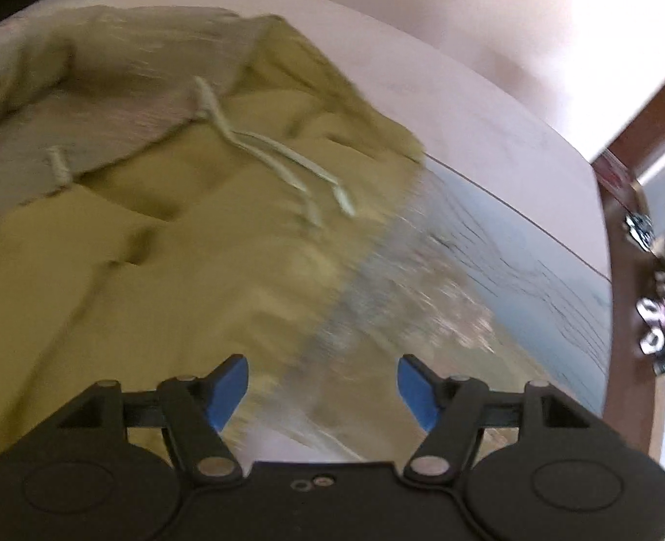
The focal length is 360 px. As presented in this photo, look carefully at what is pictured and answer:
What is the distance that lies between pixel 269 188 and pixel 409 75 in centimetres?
30.2

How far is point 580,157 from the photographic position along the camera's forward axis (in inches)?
18.14

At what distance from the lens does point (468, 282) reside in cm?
28.5

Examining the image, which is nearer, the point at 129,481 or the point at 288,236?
the point at 129,481

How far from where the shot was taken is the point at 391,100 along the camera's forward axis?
37.2cm

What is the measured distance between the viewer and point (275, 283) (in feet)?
0.665

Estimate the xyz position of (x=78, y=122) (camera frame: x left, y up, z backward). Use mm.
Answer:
(235, 140, -256)

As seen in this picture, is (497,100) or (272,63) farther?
(497,100)

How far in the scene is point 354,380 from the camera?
228 millimetres

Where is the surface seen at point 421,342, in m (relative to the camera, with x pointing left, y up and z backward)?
(-0.063, -0.051, -0.250)

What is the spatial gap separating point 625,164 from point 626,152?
103 mm

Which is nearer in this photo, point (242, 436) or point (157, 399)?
point (157, 399)

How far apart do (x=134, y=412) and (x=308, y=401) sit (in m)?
0.148

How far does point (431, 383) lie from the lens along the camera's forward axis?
0.101m

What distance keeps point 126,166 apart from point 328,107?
0.182 meters

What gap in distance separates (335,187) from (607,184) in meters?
2.404

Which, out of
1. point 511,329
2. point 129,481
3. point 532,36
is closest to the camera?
point 129,481

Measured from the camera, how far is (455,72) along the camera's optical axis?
0.449 meters

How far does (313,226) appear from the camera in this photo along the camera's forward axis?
0.736ft

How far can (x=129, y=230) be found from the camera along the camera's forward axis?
0.651 feet

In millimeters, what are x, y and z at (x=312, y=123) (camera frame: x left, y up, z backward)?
(17, 123, -287)

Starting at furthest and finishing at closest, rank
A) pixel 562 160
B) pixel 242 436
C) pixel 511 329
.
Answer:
pixel 562 160
pixel 511 329
pixel 242 436

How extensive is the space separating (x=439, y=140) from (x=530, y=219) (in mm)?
130
